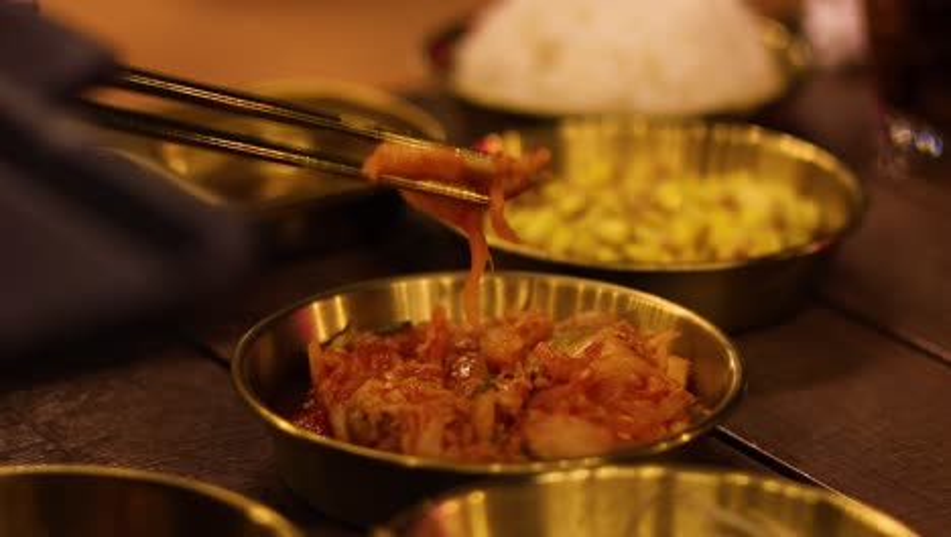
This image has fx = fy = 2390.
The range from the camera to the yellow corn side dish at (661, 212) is 28.9 in.
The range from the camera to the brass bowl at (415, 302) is 25.7 in.
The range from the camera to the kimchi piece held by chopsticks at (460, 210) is 24.6 in.
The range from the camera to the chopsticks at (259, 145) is 22.4 in.
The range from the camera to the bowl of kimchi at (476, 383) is 23.1 in.
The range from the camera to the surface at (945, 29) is 32.0 in.
